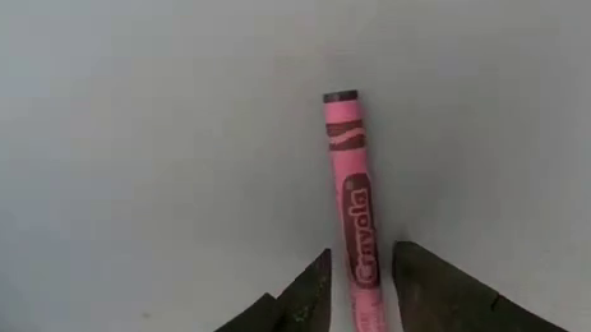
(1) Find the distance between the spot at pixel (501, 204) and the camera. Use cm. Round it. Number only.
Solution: 10
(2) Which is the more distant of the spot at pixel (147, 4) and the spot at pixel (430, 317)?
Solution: spot at pixel (147, 4)
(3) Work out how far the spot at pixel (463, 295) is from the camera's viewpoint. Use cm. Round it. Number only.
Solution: 7
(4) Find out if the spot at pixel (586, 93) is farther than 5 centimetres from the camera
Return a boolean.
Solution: true
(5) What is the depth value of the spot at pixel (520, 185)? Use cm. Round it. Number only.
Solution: 9
